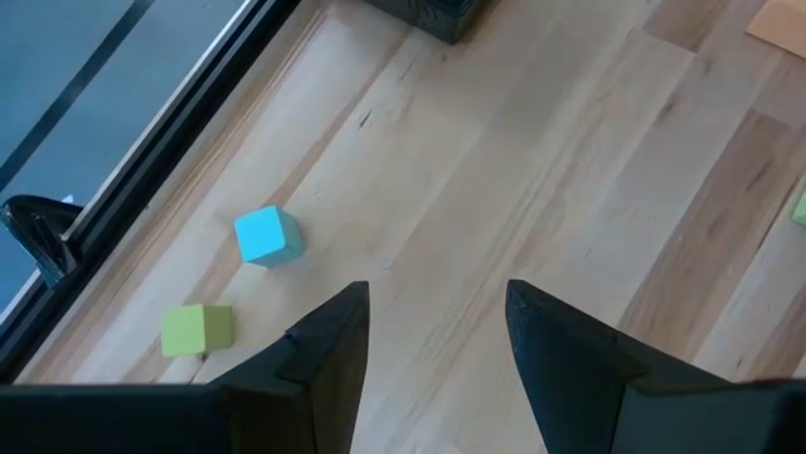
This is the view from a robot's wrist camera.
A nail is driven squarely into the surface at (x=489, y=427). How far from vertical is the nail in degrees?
0
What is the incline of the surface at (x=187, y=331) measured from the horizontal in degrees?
1
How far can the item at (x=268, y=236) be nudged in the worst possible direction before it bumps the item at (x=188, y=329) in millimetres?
36
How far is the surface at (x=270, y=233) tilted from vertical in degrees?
87
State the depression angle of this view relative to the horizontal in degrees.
75
